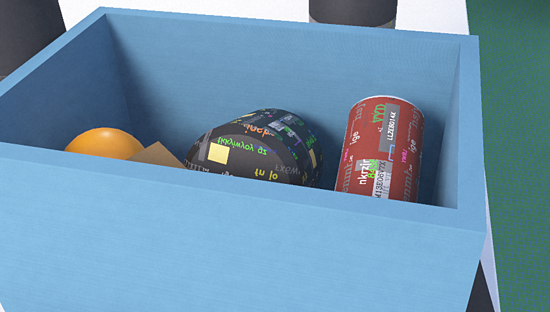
(1) I'm trying to figure out if pixel <303, 305> or pixel <249, 66> is closer to the camera. Which? Answer in JSON.
Solution: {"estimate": "pixel <303, 305>"}
(2) Quick check: how far is pixel <435, 233> from pixel <249, 66>? In centimeters, please. Answer in JSON.
Solution: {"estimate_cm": 24.1}
(3) What's the depth of pixel <514, 277> in this frame? In centimeters, please. Answer in JSON.
Solution: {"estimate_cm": 126.7}
